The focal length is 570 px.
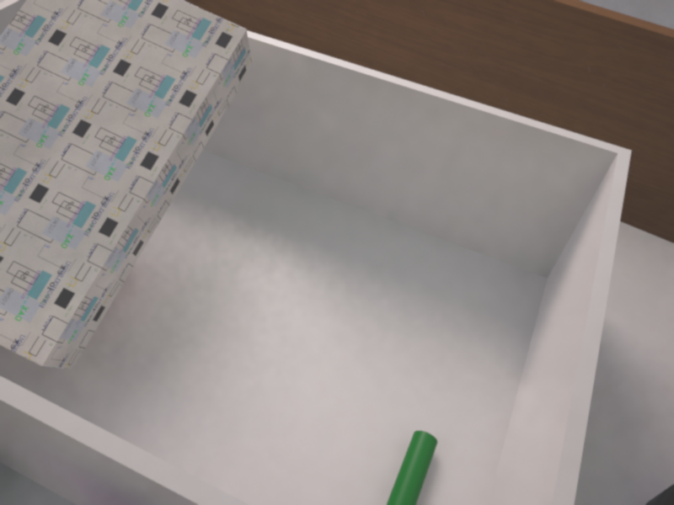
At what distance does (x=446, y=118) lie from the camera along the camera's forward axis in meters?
0.528

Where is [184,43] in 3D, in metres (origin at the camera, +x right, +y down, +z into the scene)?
(-0.127, -0.174, 0.477)

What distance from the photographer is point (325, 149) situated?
2.017 feet

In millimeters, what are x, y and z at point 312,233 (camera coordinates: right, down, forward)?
(-26, -21, 622)

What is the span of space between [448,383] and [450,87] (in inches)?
16.74

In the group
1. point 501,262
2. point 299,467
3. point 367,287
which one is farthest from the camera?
point 501,262

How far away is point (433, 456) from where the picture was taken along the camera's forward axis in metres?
0.468

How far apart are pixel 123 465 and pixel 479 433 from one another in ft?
1.008

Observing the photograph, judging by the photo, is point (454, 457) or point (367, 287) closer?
point (454, 457)

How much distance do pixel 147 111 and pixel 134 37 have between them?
0.069m

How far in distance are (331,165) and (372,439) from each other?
0.968ft

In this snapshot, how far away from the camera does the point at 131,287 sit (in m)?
0.555

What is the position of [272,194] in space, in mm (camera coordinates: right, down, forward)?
(-74, -67, 658)

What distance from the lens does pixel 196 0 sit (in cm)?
89.8

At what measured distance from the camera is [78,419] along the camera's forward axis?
293 millimetres

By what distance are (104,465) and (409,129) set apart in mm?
392

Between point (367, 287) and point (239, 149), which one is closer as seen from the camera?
point (367, 287)

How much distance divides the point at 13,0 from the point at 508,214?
0.535 metres

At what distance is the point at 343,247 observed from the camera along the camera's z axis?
61.2 cm

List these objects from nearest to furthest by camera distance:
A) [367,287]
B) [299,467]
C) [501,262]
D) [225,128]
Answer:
[299,467], [367,287], [501,262], [225,128]

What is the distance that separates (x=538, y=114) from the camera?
72.7 cm

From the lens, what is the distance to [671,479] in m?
0.474
